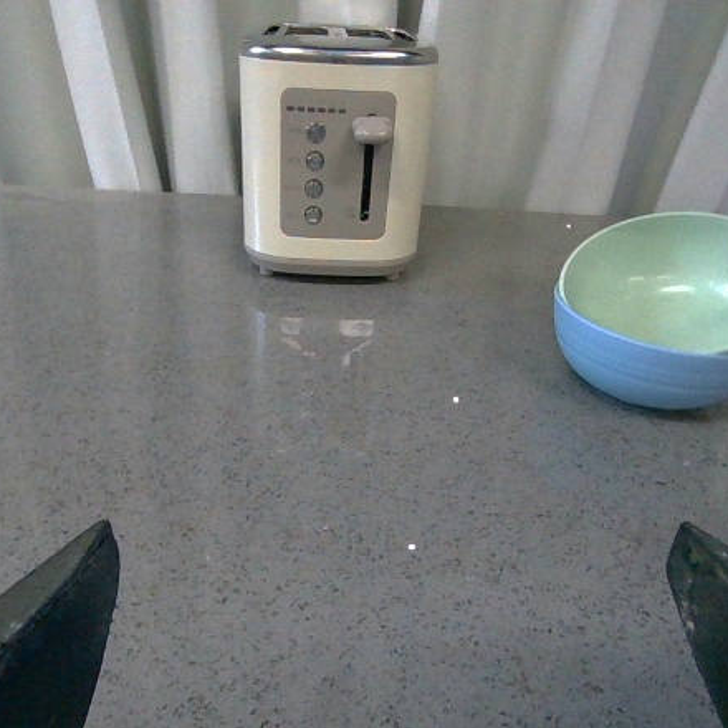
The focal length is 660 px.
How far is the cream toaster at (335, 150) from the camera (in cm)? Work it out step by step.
True span ≈ 14.5 cm
Opposite edges: (241, 146), (428, 154)
Apparent span = sqrt((428 - 241)^2 + (154 - 146)^2) = 187 px
Depth = focal length * true span / apparent span = 660 * 14.5 / 187 = 51.2 cm
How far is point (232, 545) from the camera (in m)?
0.305
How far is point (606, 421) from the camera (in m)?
0.404
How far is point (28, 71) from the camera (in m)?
0.726
